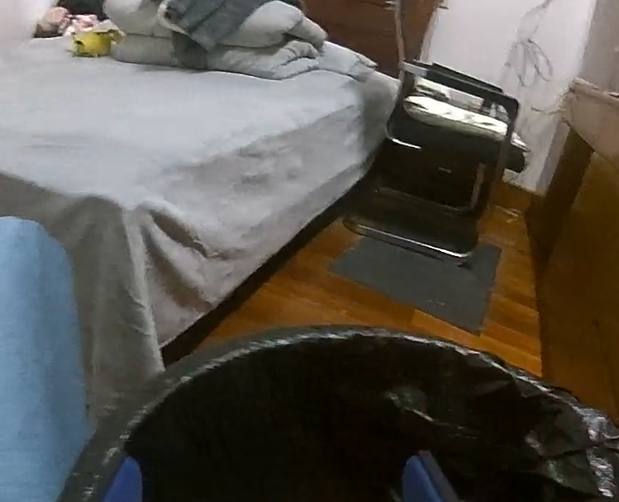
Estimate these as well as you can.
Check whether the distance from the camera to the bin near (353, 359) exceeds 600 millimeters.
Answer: No.
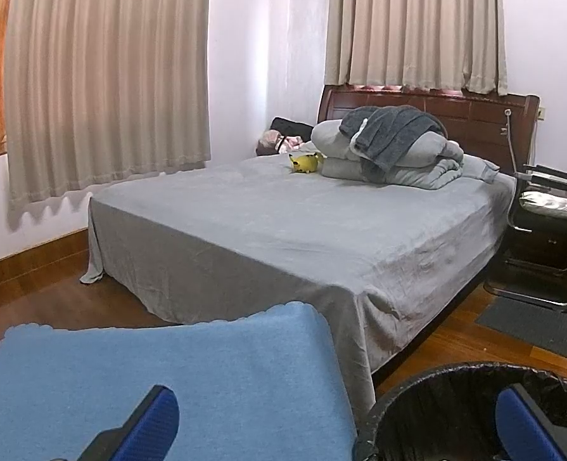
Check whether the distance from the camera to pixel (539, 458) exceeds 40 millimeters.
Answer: Yes.
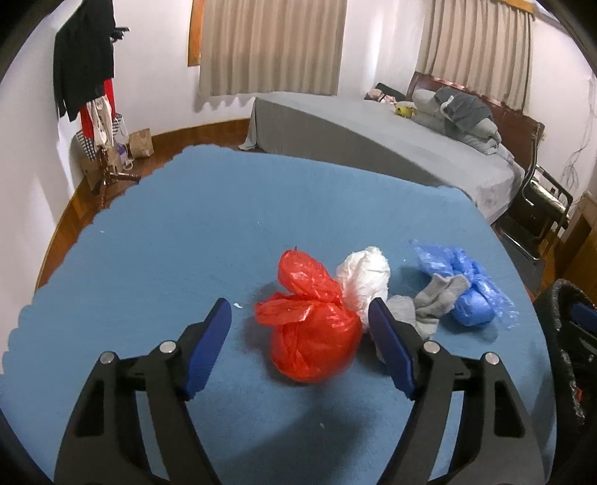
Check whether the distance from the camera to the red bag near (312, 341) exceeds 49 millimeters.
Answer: Yes.
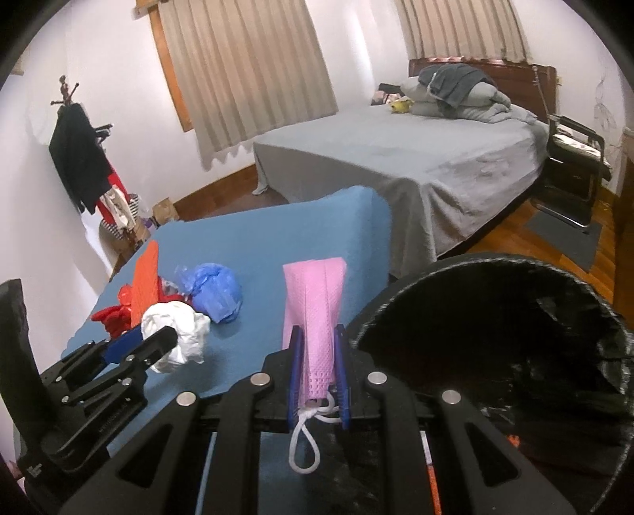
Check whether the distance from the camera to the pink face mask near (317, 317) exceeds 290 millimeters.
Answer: No.
